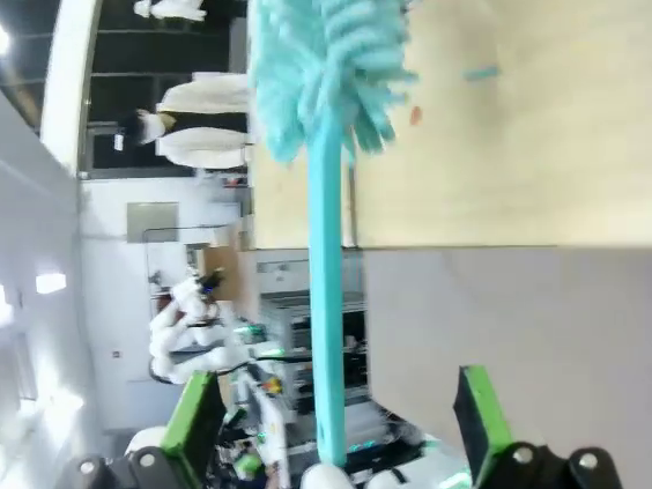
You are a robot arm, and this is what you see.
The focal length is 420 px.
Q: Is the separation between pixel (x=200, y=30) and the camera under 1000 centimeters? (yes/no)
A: yes
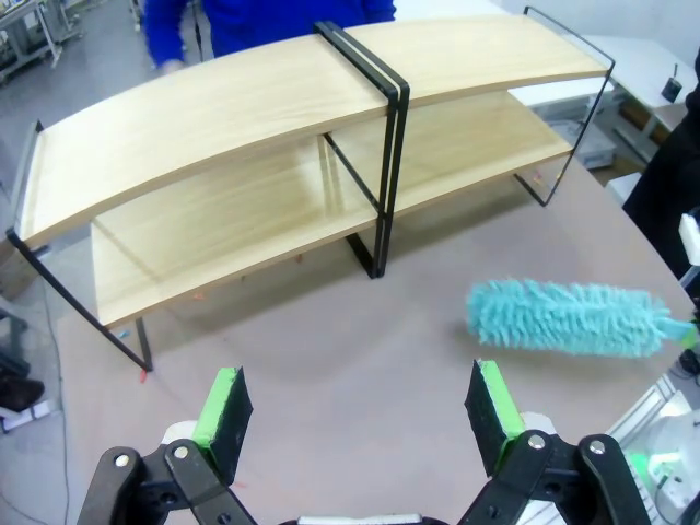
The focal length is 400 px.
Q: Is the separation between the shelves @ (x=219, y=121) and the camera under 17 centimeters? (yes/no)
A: no
